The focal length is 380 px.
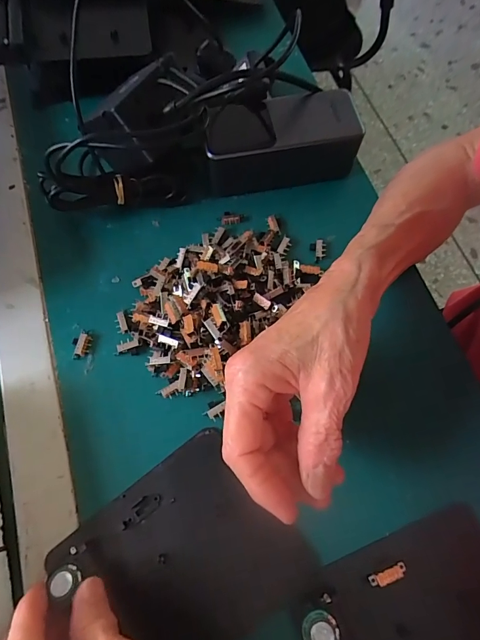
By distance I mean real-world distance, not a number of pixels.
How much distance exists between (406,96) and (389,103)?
0.086 metres

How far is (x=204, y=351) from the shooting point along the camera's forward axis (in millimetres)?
267

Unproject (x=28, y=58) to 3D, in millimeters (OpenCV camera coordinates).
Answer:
(-179, -222, 324)

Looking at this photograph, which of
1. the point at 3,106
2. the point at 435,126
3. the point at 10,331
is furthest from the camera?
the point at 435,126

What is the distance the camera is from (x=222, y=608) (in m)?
0.232

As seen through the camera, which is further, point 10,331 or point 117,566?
point 10,331

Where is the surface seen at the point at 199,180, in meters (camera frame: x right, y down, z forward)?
(-0.034, -0.116, 0.318)

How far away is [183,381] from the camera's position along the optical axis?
10.63 inches

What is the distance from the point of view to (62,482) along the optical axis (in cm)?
25.9

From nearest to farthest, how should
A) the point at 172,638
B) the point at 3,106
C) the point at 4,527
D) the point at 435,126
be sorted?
1. the point at 172,638
2. the point at 4,527
3. the point at 3,106
4. the point at 435,126

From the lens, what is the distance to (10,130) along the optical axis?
36.8cm

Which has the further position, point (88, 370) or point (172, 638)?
point (88, 370)

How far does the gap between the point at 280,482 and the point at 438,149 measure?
0.282 m

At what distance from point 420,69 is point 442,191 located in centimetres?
161.5

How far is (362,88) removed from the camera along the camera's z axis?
143.4 centimetres

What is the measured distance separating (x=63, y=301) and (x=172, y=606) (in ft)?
0.737

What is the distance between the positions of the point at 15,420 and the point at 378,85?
1.664 m

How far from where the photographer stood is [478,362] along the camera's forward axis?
1.315 feet

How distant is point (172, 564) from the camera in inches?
9.37

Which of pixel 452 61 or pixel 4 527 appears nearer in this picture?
pixel 4 527

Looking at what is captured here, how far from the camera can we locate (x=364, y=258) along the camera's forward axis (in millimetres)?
218

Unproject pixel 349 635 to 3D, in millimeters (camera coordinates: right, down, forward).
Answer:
(64, 182, 221)

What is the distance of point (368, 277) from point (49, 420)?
23.6cm
